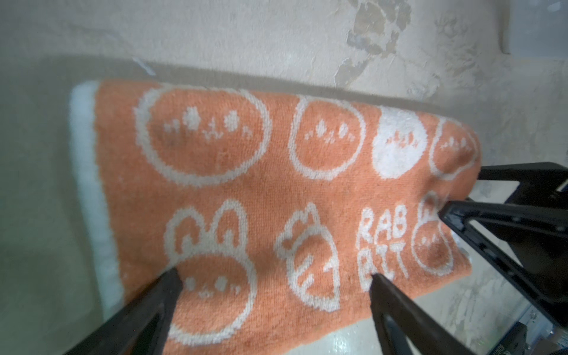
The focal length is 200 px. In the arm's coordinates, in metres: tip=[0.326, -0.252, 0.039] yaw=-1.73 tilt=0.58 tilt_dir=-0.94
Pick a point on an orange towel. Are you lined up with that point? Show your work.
Orange towel: pixel (285, 195)
Spot straight below the gripper: (261, 272)
Error right in the picture ≈ 0.013 m
Error up in the picture ≈ 0.039 m
Picture right, in the arm's axes = (cos(yaw), sin(yaw)) = (cos(-1.73), sin(-1.73)) = (-0.159, -0.987)
Picture up, in the arm's axes = (-sin(yaw), cos(yaw)) = (0.987, -0.159)
Move = error right × picture right + error up × picture up = 0.013 × (-0.159, -0.987) + 0.039 × (0.987, -0.159) = (0.036, -0.019) m
Target = tip + move = (0.326, -0.252) + (0.036, -0.019) = (0.362, -0.271) m
Length of the move = √(0.036² + (-0.019)²) = 0.041 m
Lined up (within 0.02 m)? 0.041 ≥ 0.02, so no
